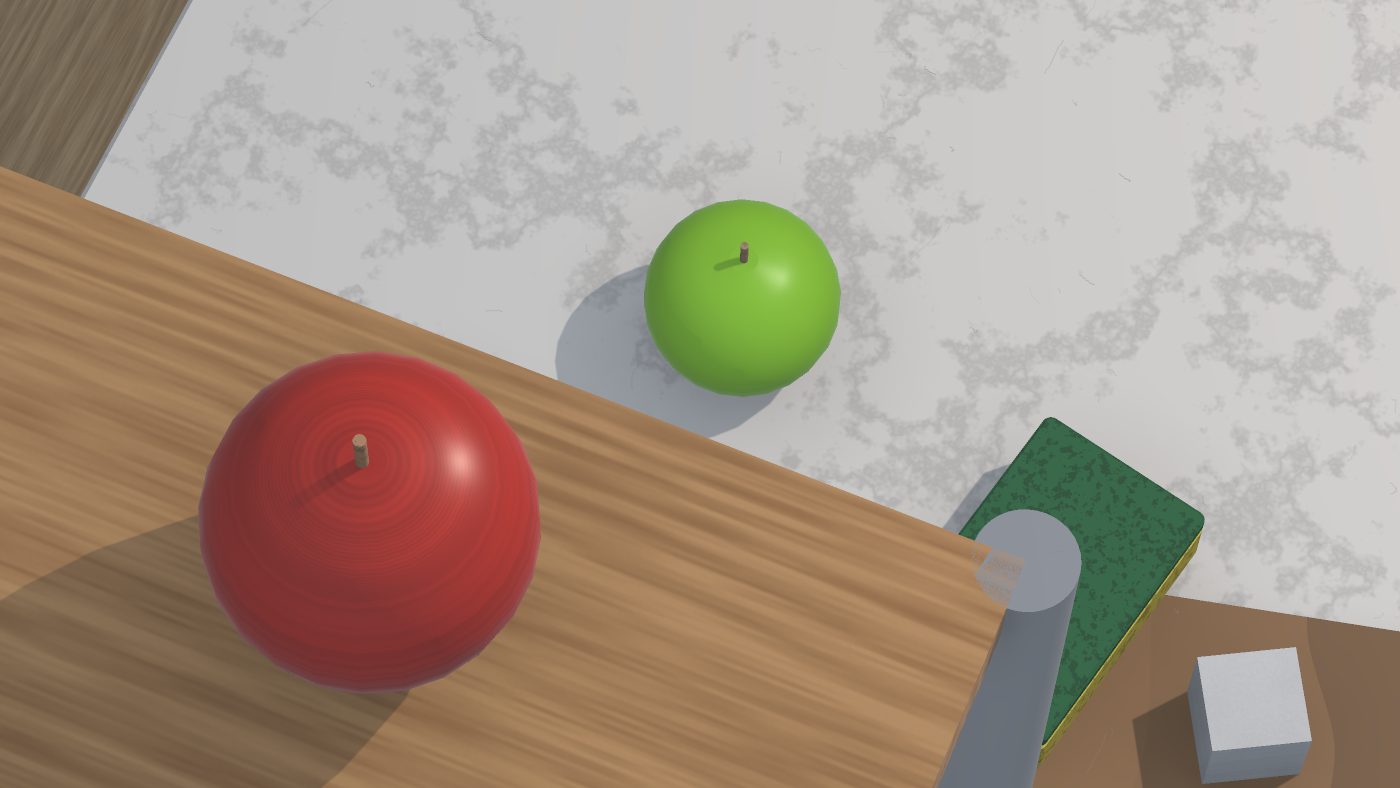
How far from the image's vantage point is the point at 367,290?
1.59m

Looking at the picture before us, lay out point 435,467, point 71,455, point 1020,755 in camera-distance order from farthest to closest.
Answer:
point 1020,755 > point 71,455 > point 435,467

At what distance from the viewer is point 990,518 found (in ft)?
5.03

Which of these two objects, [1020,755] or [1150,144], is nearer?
[1020,755]

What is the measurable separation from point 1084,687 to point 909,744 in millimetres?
557

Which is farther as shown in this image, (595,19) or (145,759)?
(595,19)

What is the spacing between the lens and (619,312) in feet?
5.22

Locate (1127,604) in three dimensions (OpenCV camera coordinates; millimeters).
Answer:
(130, 64, 1522)

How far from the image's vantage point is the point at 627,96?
5.320 ft

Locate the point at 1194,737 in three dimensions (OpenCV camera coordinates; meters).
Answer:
(0.152, 0.105, 1.533)

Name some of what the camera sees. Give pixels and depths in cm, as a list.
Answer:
- block (1249, 715): 150.4 cm

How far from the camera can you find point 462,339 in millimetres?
1586

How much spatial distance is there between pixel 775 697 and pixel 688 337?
22.89 inches

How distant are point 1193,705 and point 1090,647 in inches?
1.55

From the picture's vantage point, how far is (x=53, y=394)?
987 millimetres

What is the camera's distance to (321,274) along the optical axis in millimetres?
1595

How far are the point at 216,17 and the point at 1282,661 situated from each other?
40.9cm

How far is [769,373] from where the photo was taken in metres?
1.54
